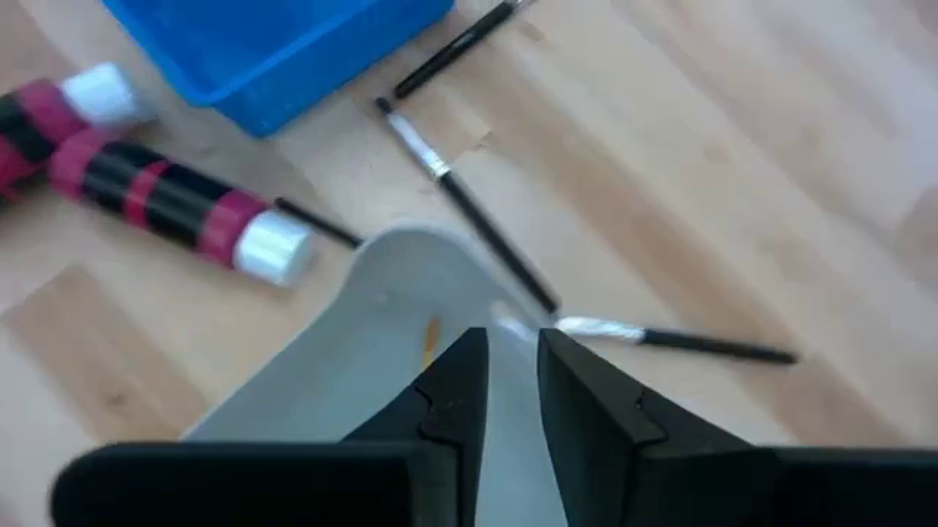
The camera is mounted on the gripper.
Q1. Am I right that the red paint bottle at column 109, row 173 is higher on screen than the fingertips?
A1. Yes.

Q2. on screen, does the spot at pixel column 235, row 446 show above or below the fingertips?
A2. In the shot, the spot at pixel column 235, row 446 is below the fingertips.

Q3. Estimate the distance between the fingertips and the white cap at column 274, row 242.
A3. Around 12.3 cm to the white cap at column 274, row 242.

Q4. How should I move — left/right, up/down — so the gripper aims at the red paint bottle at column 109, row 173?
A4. Shift it 15.2 cm to the left and 2.5 cm up.

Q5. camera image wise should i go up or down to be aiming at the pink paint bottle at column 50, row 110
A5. Shift up, then it points at the pink paint bottle at column 50, row 110.

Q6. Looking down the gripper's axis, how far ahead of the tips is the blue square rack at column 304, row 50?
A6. Approximately 10.1 cm.

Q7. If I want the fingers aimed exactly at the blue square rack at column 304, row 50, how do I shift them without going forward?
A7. Move the gripper 7.4 cm to the left and 6.9 cm up.

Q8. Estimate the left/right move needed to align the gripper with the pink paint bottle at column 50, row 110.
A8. Approximately 17.7 cm to the left.

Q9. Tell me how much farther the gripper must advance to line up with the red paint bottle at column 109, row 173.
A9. Roughly 8.9 cm.

